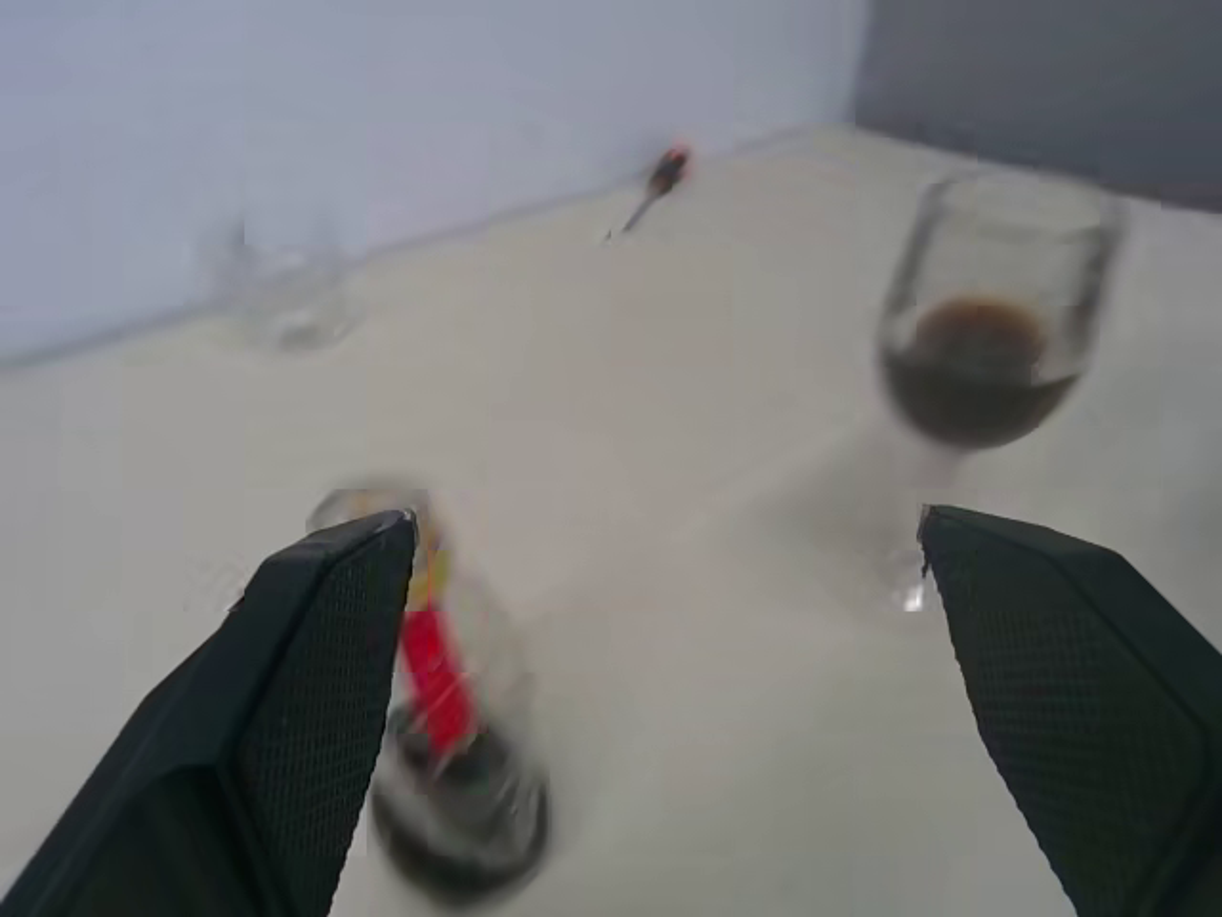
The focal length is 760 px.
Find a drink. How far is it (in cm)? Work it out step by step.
Location: (965, 383)
Endpoints: (918, 427), (1037, 320)
Span in the image = √((1037 − 918)² + (427 − 320)²) = 160 px
True span ≈ 5.5 cm
Distance = focal length × true span ÷ span in the image = 760 × 5.5 ÷ 160 = 26.1 cm
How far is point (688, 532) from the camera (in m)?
0.378
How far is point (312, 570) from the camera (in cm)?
7.6
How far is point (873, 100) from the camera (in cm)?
89.9
